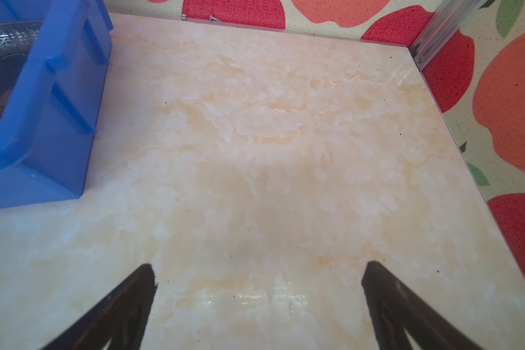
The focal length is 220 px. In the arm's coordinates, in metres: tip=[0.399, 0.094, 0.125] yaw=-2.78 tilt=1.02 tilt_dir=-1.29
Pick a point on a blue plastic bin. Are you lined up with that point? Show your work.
Blue plastic bin: at (28, 166)
Going straight down, the gripper lands at: (241, 283)
Offset right in the image ~ -0.143 m
Offset up in the image ~ 0.060 m
Image right, in the arm's axes = (cos(yaw), sin(yaw)) = (cos(-2.78), sin(-2.78)) = (-0.935, -0.354)
Image up, in the arm's axes = (-sin(yaw), cos(yaw)) = (0.354, -0.935)
Move = offset right * image right + offset up * image up = -0.143 * (-0.935, -0.354) + 0.060 * (0.354, -0.935) = (0.155, -0.005) m
Goal = tip + move = (0.399, 0.094) + (0.155, -0.005) = (0.554, 0.089) m
Distance to move = sqrt(0.155**2 + (-0.005)**2) = 0.155 m
Lined up (within 0.02 m)? 0.155 >= 0.02, so no
